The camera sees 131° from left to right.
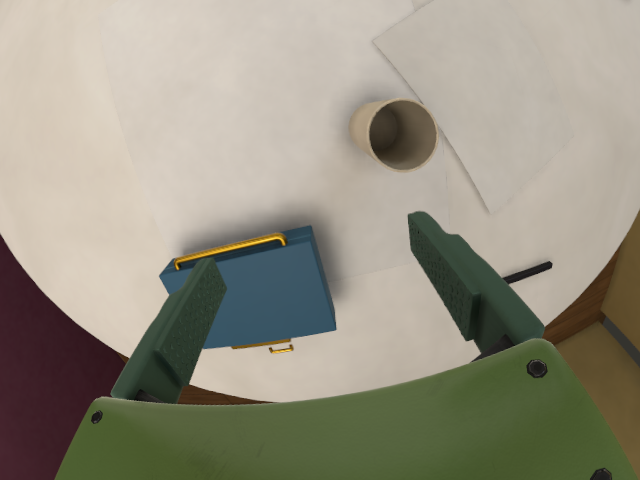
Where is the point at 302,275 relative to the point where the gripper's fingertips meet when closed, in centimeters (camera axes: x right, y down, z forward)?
(-1.9, 4.0, 22.8)

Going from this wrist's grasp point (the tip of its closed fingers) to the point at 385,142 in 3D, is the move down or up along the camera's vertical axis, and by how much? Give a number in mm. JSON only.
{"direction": "up", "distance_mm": 145}

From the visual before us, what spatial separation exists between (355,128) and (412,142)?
0.226 ft

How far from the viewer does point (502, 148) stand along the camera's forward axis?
14.68 inches

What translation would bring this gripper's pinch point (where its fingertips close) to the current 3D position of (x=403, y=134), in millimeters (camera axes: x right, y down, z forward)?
(114, -145, 192)

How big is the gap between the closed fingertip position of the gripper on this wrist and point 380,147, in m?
0.283

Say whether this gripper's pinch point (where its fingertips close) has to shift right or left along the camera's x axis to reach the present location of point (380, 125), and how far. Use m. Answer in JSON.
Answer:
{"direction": "right", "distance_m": 0.089}

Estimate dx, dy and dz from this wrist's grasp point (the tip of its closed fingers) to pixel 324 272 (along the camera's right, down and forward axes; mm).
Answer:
(12, 43, 286)

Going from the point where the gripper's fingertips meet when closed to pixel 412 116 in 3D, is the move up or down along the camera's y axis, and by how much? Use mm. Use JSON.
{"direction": "up", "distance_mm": 147}

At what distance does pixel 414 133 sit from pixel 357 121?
0.226 ft

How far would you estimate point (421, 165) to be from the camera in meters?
0.252

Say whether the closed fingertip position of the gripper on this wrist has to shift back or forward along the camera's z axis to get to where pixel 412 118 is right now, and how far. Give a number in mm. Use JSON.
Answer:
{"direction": "forward", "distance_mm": 142}

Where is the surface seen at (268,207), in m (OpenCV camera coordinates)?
(-0.077, -0.049, 0.415)

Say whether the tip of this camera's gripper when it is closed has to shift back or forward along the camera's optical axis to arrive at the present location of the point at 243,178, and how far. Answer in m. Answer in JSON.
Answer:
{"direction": "forward", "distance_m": 0.249}

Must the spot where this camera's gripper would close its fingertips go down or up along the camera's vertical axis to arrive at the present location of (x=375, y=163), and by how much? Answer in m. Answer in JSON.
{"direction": "up", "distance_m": 0.118}

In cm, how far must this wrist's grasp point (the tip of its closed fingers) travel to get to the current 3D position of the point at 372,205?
29.0

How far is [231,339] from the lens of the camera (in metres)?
0.427

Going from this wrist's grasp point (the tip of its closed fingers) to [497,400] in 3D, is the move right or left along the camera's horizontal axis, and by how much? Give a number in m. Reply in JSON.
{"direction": "right", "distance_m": 0.033}

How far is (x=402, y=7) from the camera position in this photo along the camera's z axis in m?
0.286

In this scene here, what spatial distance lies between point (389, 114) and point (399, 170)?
0.491ft
